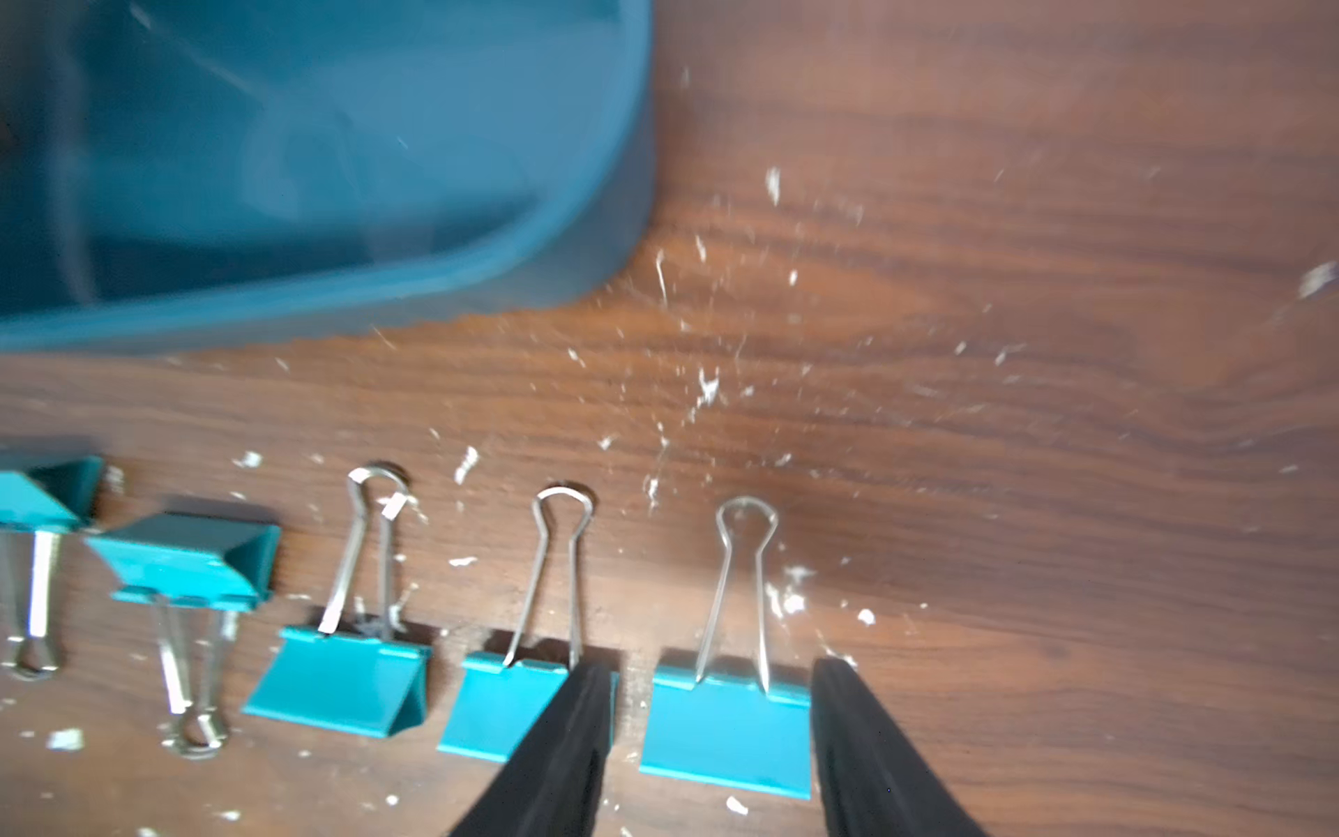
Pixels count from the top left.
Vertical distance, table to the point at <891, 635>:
0.0cm
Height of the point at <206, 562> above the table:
1.7cm
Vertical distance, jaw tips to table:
6.8cm
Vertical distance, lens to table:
16.4cm
